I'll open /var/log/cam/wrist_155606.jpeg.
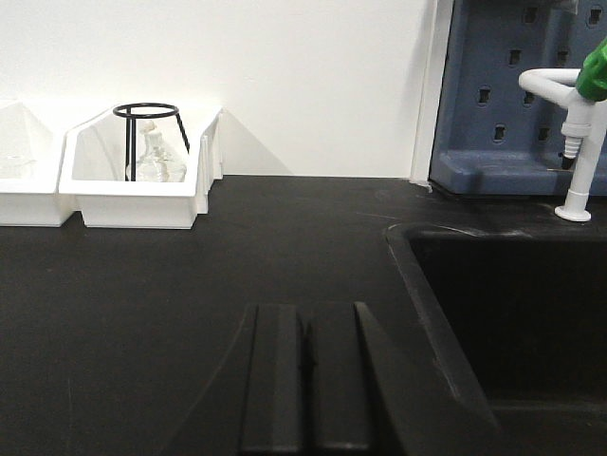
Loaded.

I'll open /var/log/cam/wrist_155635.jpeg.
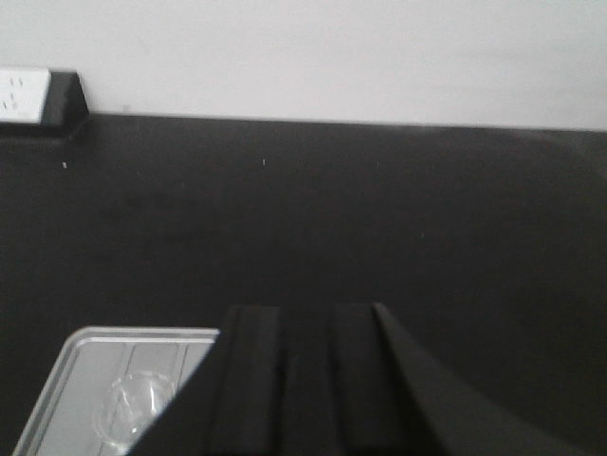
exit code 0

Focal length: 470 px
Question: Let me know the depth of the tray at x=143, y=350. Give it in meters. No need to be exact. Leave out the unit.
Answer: 0.40

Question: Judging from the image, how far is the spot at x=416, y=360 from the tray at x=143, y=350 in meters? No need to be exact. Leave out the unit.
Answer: 0.35

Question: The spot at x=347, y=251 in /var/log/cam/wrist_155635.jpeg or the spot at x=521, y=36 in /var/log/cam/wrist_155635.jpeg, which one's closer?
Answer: spot at x=347, y=251 in /var/log/cam/wrist_155635.jpeg

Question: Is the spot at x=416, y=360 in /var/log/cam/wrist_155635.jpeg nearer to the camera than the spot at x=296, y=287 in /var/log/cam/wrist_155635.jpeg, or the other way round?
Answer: spot at x=416, y=360 in /var/log/cam/wrist_155635.jpeg

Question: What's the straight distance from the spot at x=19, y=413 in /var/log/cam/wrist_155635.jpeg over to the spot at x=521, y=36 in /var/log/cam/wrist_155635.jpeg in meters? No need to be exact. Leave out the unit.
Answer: 0.74

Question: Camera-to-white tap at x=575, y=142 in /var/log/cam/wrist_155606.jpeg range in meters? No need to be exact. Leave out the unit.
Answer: 0.45

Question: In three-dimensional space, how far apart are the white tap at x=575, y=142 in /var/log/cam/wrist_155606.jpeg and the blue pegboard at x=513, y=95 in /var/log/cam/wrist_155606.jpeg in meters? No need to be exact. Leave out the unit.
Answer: 0.28

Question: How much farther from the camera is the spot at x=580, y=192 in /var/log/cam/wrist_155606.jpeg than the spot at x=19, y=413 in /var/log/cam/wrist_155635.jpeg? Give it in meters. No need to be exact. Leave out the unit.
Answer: 0.27

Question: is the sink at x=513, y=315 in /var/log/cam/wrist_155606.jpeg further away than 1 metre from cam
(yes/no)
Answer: no

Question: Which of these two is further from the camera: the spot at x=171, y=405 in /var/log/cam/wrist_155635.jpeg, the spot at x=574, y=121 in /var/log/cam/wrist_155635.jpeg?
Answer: spot at x=574, y=121 in /var/log/cam/wrist_155635.jpeg

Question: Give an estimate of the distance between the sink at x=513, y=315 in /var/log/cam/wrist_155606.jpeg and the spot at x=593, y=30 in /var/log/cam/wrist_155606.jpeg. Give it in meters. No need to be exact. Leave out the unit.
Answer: 0.42

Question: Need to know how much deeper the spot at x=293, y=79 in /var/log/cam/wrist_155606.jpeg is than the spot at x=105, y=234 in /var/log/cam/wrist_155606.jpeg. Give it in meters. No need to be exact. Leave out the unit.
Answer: 0.16

